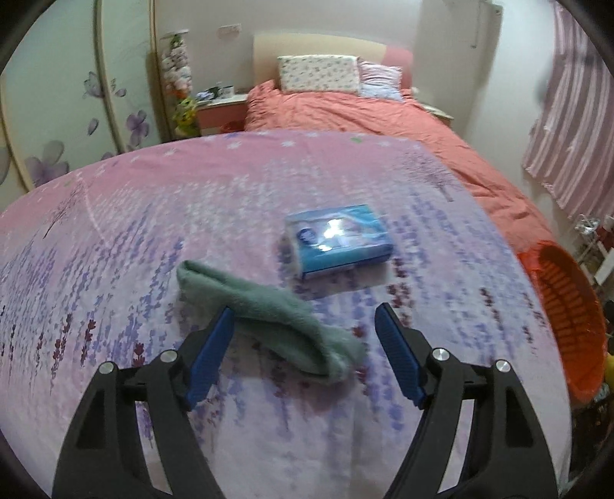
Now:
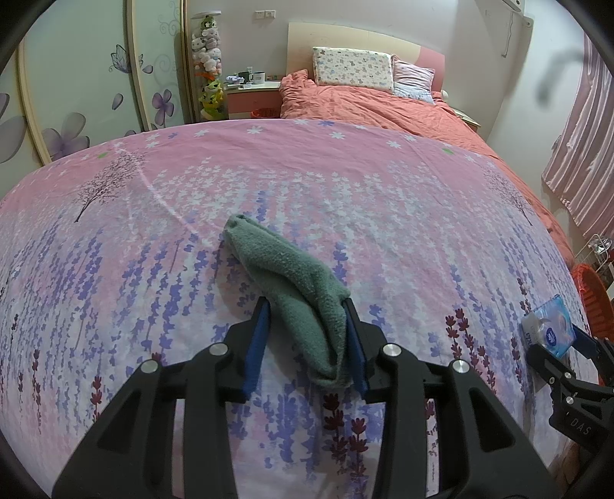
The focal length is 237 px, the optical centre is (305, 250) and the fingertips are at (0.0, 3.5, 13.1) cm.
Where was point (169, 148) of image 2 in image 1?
[109, 176]
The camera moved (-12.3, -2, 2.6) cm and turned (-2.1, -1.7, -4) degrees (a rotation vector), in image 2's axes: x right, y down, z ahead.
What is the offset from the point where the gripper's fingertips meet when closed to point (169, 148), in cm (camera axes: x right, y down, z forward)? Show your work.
Same point in image 1: (109, 176)
Lens distortion: too large to triangulate
Depth by eye ≈ 24.5 cm
Right of the camera ≈ -17.4 cm
Down from the camera ≈ -13.1 cm
Offset = (right, down, depth) - fingertips = (-17.4, -13.1, 24.5) - (0.0, 3.5, 13.1) = (-17.4, -16.6, 11.4) cm
Between the fingers? no
